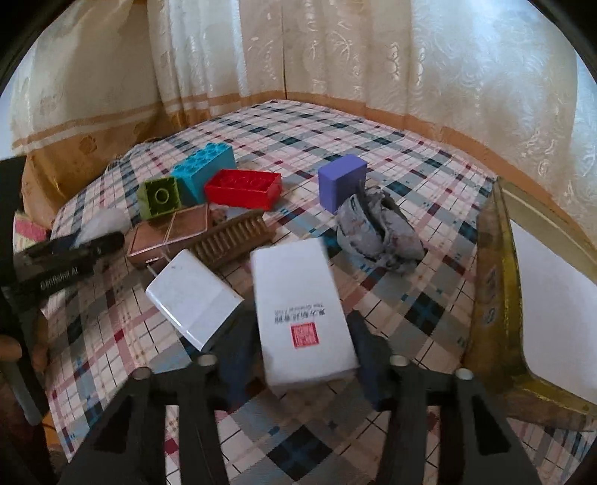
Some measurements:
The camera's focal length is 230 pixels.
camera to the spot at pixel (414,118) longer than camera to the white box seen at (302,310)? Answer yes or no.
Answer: yes
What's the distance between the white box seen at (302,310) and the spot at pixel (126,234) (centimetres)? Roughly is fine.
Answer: 20 centimetres or so.
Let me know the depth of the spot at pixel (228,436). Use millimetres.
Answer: It's 84 millimetres away.
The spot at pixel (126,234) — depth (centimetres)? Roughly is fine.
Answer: 18 centimetres from the camera.
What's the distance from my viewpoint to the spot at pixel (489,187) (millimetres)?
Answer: Around 228 millimetres.
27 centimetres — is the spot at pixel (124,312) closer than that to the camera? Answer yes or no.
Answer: yes
